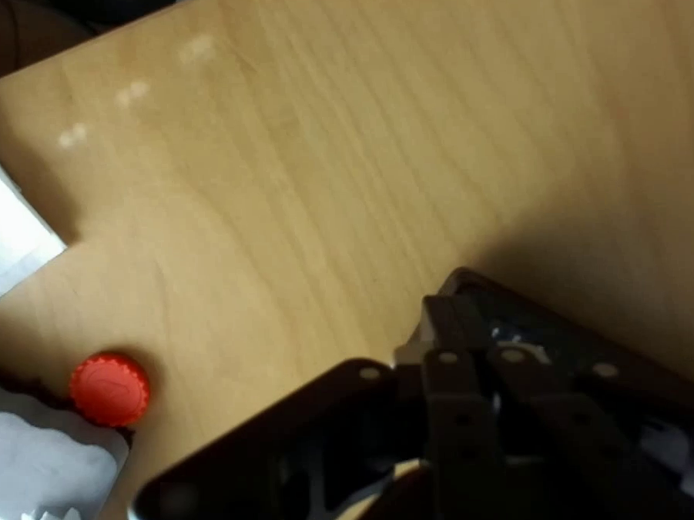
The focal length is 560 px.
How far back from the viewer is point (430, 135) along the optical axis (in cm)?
19.2

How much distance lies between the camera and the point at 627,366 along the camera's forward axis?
120 millimetres

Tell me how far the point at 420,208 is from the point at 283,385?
0.09 meters

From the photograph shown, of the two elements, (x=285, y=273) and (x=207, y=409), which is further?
(x=207, y=409)

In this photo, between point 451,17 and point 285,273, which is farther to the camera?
point 285,273

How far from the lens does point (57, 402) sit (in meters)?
0.24

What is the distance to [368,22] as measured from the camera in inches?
7.19

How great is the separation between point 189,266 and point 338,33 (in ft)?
0.33

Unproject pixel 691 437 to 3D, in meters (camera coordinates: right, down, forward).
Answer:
(0.063, 0.033, 0.104)

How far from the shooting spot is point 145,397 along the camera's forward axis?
0.745ft

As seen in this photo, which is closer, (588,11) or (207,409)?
(588,11)

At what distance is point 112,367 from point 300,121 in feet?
0.40

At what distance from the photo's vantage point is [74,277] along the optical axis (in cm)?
21.8

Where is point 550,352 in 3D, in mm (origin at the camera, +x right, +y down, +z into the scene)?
(66, 30, 183)

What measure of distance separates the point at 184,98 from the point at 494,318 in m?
0.13

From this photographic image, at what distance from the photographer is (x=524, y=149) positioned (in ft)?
0.63

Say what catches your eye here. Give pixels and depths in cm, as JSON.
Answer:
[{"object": "scalloped red disc", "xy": [108, 388], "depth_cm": 22.7}]

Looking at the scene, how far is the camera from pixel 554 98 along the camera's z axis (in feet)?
0.61
